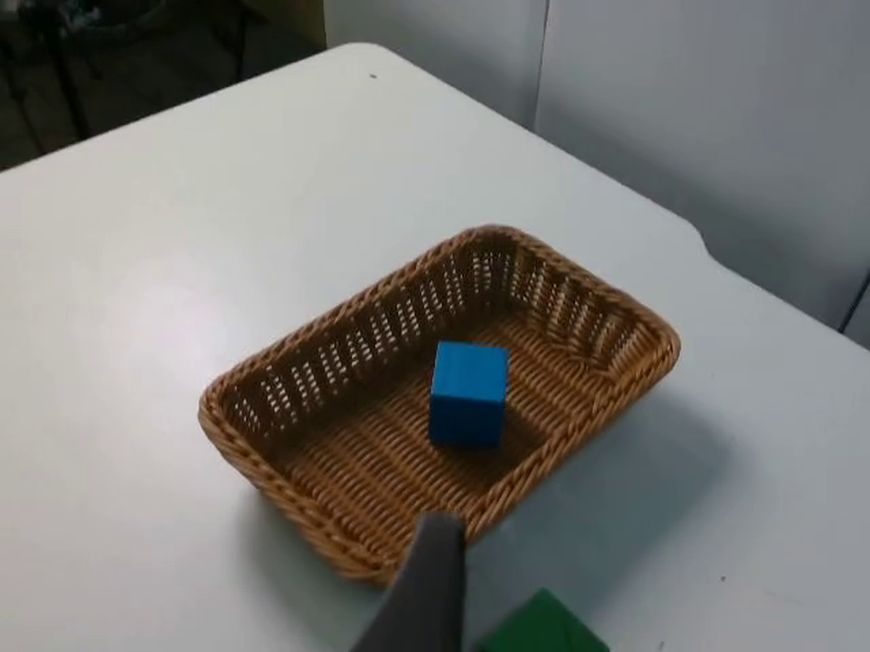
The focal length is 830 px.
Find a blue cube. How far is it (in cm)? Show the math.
Pixel: (469, 394)
Edge pixels: (464, 445), (472, 342)
Size in pixels = sqrt((472 - 464)^2 + (445 - 342)^2) = 103 px
Actual size: about 7.2 cm
Distance = focal length * actual size / size in pixels = 830 * 7.2 / 103 = 58.0 cm
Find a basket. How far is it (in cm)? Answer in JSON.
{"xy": [219, 409], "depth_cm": 52.0}
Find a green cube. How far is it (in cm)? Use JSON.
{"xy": [544, 629], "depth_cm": 44.4}
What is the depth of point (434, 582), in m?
0.094
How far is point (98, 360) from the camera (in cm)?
63.4
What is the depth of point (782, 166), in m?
0.737
